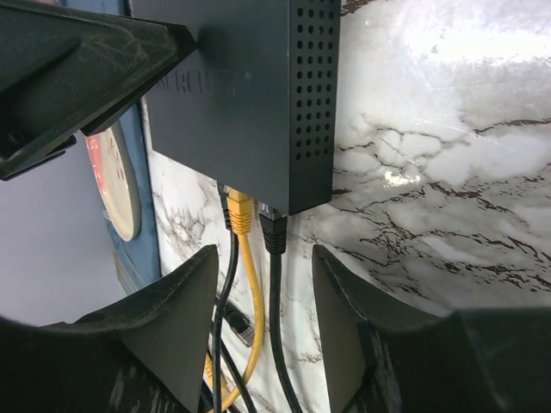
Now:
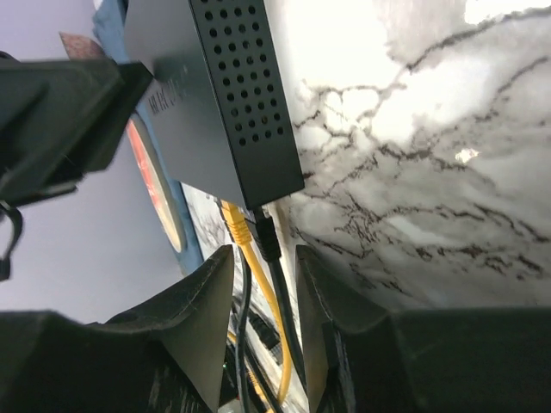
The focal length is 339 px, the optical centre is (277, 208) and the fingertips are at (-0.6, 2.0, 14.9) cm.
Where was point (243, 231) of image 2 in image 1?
[245, 222]
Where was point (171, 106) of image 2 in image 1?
[207, 94]
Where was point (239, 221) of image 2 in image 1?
[245, 213]
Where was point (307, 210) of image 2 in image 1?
[332, 220]
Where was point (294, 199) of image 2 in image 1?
[319, 209]
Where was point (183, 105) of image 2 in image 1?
[224, 101]
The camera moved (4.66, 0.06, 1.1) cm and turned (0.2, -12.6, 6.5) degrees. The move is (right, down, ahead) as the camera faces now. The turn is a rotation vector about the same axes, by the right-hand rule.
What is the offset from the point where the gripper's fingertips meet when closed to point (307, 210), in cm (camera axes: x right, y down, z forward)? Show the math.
Match in image 1: (332, 220)
Lens distortion: small
Without the rotation = (332, 220) rotated by (-0.2, 12.6, -6.5) degrees = (414, 211)
Disparity in x = 414 - 307 = 107 px
Pixels from centre = 414 - 277 = 137 px
Depth = (focal length * move right - pixels from centre * move ahead) / disparity = (339 * 4.66 - 137 * 1.1) / 107 = (1579.74 - 150.7) / 107 = 1429.04 / 107 = 13.4 cm
Right of the camera = (x - centre x) * depth / focal length = (307 - 277) * 13.4 / 339 = 1.2 cm
Down from the camera = (y - centre y) * depth / focal length = (210 - 208) * 13.4 / 339 = 0.1 cm
From the fingertips = (right, down, depth) - fingertips = (1.2, 0.1, 13.4) - (-0.6, 2.0, 14.9) = (1.8, -1.9, -1.5) cm
Between the fingers? no
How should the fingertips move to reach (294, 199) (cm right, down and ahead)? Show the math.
Match in image 1: (319, 209)
Lens distortion: small
Without the rotation = (319, 209) rotated by (-0.2, 12.6, -6.5) degrees = (398, 201)
Disparity in x = 398 - 294 = 104 px
Pixels from centre = 398 - 277 = 121 px
Depth = (focal length * move right - pixels from centre * move ahead) / disparity = (339 * 4.66 - 121 * 1.1) / 104 = (1579.74 - 133.1) / 104 = 1446.64 / 104 = 13.9 cm
Right of the camera = (x - centre x) * depth / focal length = (294 - 277) * 13.9 / 339 = 0.7 cm
Down from the camera = (y - centre y) * depth / focal length = (199 - 208) * 13.9 / 339 = -0.4 cm
From the fingertips = (right, down, depth) - fingertips = (0.7, -0.4, 13.9) - (-0.6, 2.0, 14.9) = (1.3, -2.4, -1.0) cm
Between the fingers? no
